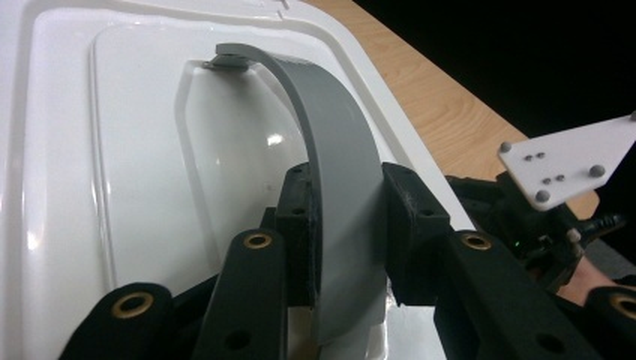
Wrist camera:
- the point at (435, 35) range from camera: 755 millimetres
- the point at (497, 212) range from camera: 241 millimetres
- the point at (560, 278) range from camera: 208 millimetres
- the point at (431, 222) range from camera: 73 millimetres
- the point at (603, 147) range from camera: 194 millimetres
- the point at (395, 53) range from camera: 575 millimetres
